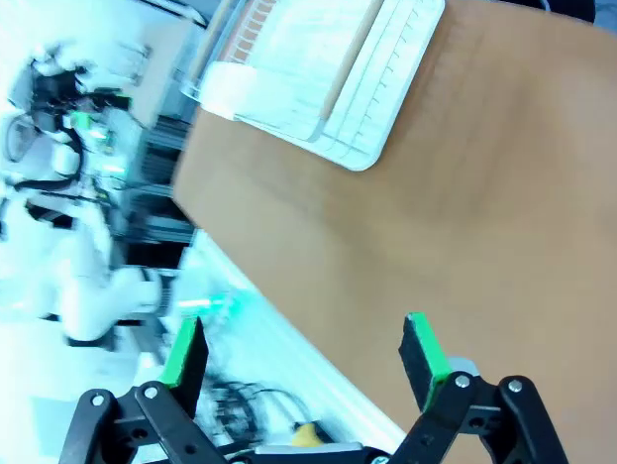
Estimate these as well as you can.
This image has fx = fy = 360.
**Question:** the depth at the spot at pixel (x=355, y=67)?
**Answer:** 54.9 centimeters

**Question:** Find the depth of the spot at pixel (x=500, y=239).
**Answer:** 36.9 centimeters

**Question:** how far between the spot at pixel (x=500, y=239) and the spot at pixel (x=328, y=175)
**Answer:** 29.0 centimeters

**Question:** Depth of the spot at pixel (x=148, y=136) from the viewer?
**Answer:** 183.4 centimeters

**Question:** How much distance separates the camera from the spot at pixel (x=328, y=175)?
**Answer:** 56.8 centimeters

